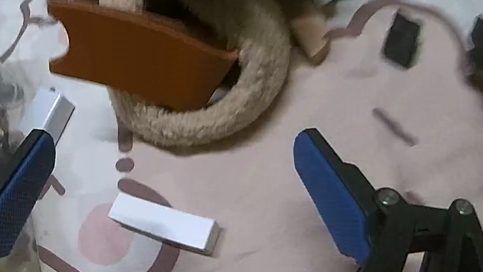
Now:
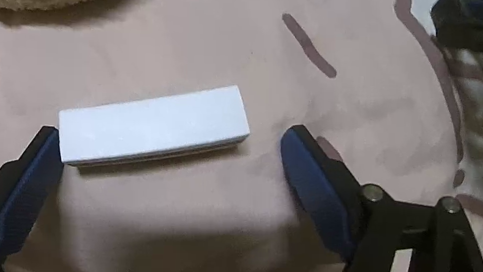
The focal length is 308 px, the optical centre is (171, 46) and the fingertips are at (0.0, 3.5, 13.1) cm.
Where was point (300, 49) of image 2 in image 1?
[389, 131]
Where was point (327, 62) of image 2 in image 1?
[410, 135]
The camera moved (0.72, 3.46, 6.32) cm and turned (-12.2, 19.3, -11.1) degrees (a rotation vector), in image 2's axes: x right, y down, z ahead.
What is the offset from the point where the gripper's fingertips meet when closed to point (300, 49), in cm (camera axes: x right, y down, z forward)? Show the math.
Same point in image 1: (389, 131)
Lens distortion: too large to triangulate
Estimated depth ≈ 13.5 cm
Right of the camera ≈ 6.0 cm
Down from the camera ≈ 0.1 cm
Offset = (right, down, depth) − fingertips = (6.0, 0.1, 13.5) − (0.0, 3.5, 13.1) = (6.0, -3.4, 0.4) cm
Between the fingers? no
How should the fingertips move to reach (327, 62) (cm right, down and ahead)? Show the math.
Same point in image 1: (410, 135)
Lens distortion: too large to triangulate
Estimated depth ≈ 13.3 cm
Right of the camera ≈ 7.4 cm
Down from the camera ≈ 0.8 cm
Offset = (right, down, depth) − fingertips = (7.4, 0.8, 13.3) − (0.0, 3.5, 13.1) = (7.4, -2.7, 0.2) cm
Between the fingers? no
